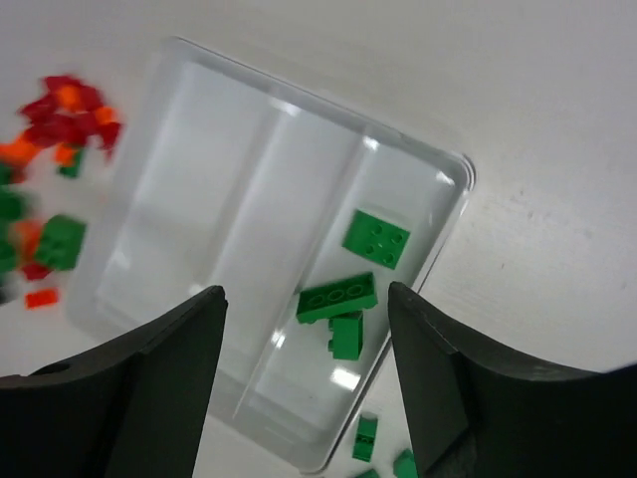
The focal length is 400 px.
With x set to the green lego located at (379, 241)'s center column, would img[:, x:] contain the small green brick located at (63, 233)'s center? Return JSON. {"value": "no"}
After a horizontal flip of the image, would the small green brick located at (63, 233) sit on the right side of the green lego located at (379, 241)? Return JSON. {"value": "yes"}
